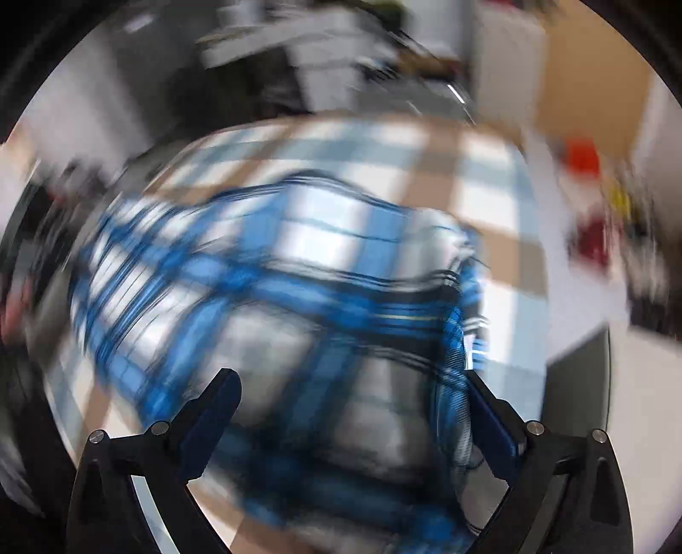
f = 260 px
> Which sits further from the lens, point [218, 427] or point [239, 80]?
point [239, 80]
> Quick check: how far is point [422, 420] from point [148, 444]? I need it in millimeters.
about 119mm
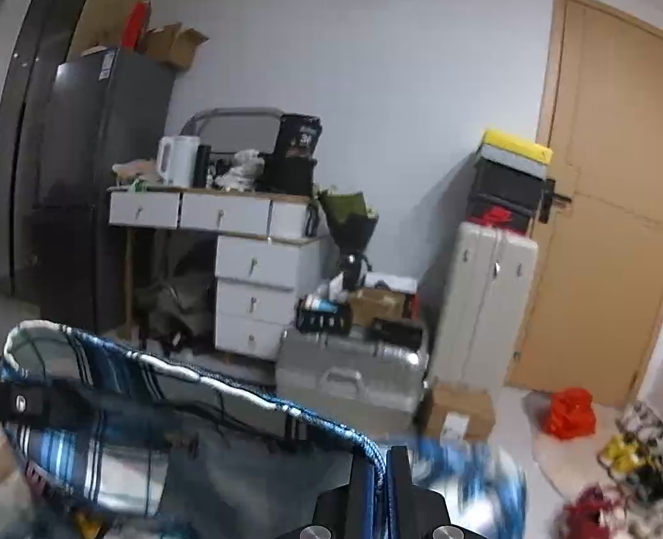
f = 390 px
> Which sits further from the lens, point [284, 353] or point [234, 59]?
point [234, 59]
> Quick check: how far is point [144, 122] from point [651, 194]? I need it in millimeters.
about 2384mm
